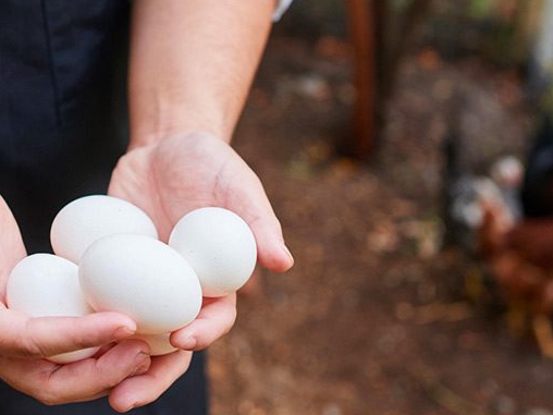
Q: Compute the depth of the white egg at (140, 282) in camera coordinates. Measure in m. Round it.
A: 0.53
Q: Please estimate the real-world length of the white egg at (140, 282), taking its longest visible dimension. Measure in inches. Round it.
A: 2
